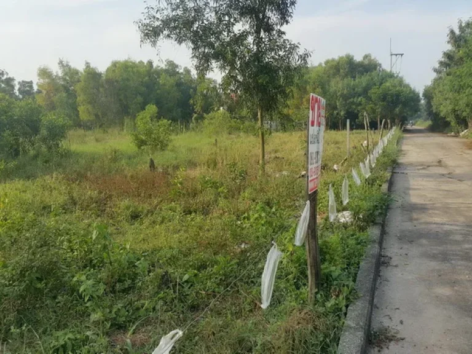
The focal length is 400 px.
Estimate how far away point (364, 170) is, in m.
8.711
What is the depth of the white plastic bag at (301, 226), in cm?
308.4
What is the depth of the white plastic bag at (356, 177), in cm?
732.0
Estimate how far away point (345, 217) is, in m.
5.773
